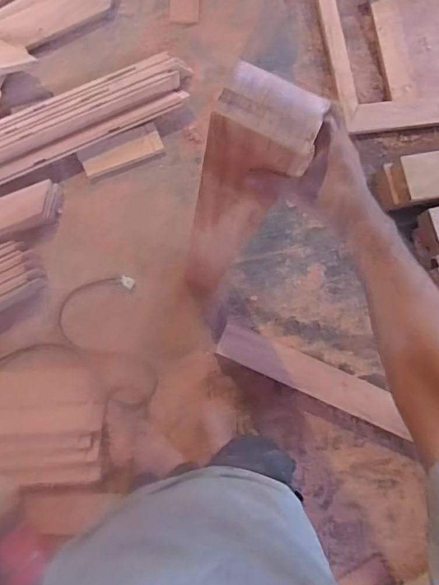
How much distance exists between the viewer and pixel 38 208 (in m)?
1.39

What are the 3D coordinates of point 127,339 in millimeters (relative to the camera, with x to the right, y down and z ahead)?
(-292, 143, 1415)

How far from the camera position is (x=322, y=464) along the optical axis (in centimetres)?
136.9

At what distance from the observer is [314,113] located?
0.42 metres

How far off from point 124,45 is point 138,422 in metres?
1.25

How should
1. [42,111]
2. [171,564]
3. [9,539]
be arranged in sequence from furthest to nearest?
[42,111] > [9,539] > [171,564]

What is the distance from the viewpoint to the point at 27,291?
1393 mm

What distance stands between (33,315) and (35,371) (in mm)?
176

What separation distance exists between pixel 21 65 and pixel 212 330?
3.509 feet

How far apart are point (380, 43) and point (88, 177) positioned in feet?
3.58

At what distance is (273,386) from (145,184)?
740 millimetres

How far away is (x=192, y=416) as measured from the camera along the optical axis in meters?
1.39

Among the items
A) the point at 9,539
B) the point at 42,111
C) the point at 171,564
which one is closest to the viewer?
the point at 171,564

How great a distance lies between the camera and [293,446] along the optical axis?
138.2 centimetres

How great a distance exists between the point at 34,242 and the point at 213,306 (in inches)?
23.78

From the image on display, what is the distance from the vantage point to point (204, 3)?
151.1 centimetres

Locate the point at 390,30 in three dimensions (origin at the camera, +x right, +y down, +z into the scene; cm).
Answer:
(58.1, -89.3, 147.9)

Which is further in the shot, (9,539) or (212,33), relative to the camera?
(212,33)

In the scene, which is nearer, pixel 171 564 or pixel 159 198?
pixel 171 564

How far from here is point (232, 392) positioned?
4.572 feet

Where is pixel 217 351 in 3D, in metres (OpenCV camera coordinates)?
(-0.009, 0.171, 1.352)

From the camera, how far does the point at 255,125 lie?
0.42 metres

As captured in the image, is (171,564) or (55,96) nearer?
(171,564)
